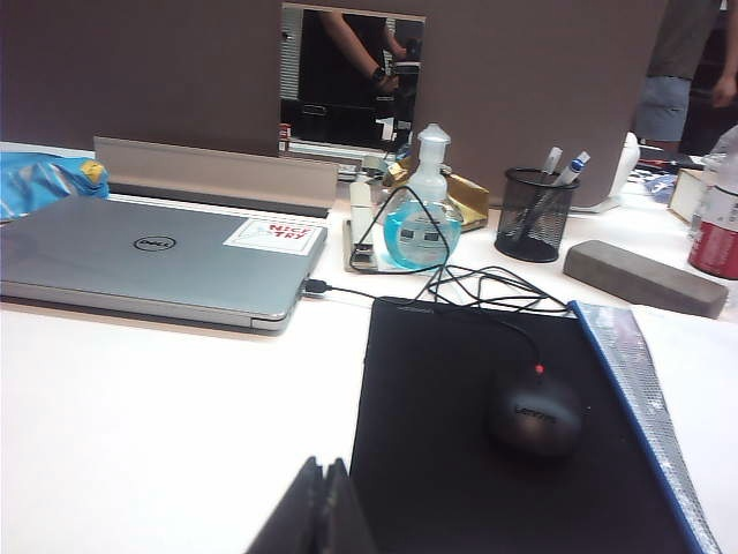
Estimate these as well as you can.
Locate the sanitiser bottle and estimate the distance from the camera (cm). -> (423, 226), 58 centimeters
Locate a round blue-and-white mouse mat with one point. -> There isn't a round blue-and-white mouse mat in this view.
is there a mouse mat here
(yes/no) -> yes
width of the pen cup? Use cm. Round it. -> approx. 8 centimeters
